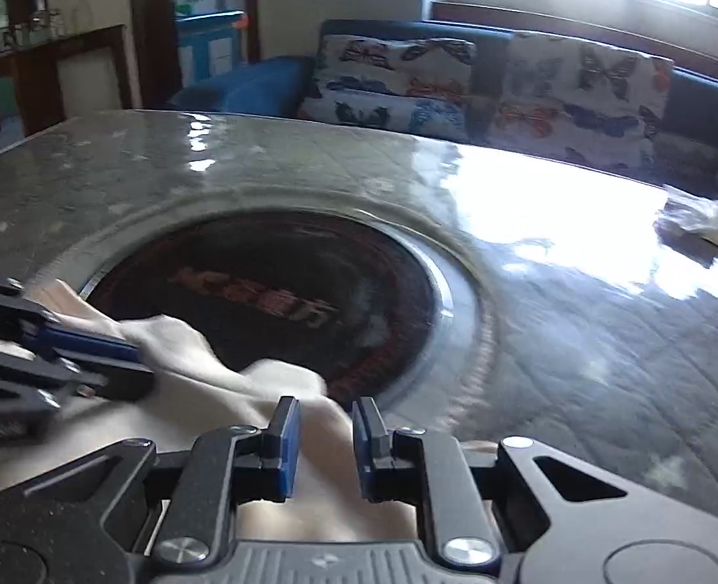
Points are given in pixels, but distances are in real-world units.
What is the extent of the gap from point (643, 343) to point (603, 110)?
159.6 centimetres

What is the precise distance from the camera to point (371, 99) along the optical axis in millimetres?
1703

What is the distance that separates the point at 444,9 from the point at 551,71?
722 mm

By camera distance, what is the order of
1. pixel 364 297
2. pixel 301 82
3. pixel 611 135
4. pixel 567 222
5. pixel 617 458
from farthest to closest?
pixel 301 82 > pixel 611 135 > pixel 567 222 > pixel 364 297 > pixel 617 458

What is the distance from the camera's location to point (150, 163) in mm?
496

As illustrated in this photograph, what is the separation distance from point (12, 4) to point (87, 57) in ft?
4.228

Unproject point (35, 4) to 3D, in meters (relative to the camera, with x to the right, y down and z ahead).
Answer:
(-2.460, -2.248, 2.651)

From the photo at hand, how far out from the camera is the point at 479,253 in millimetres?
344

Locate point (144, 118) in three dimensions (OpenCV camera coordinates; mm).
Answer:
(-332, -272, 672)

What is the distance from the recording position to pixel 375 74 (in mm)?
1762

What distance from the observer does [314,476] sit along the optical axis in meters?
0.159

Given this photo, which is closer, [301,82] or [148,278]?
[148,278]

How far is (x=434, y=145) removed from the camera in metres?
0.543

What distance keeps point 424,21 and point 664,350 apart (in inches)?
80.31

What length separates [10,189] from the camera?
1.514ft

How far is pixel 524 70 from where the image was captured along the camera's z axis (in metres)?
1.607

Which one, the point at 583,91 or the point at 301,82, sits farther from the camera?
the point at 301,82

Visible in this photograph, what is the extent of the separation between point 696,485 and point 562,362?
104 mm

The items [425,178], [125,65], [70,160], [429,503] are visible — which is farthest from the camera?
[125,65]

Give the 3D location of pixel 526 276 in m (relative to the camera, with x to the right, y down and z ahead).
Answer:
(0.115, -0.010, 0.321)

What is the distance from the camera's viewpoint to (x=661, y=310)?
0.952 ft

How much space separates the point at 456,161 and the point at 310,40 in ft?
6.220

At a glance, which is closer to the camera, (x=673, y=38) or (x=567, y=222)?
(x=567, y=222)
